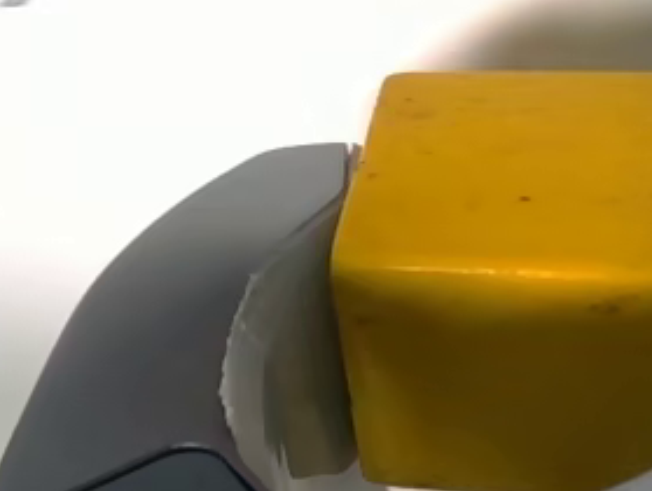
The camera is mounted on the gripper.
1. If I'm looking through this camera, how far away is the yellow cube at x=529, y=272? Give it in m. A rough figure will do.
0.09
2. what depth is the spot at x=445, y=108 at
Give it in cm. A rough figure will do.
11
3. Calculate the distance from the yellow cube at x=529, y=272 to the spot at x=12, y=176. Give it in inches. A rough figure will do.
6
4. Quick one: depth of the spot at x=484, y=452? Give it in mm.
110
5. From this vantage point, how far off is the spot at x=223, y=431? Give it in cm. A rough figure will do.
8
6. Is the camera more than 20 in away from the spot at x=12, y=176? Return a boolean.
False
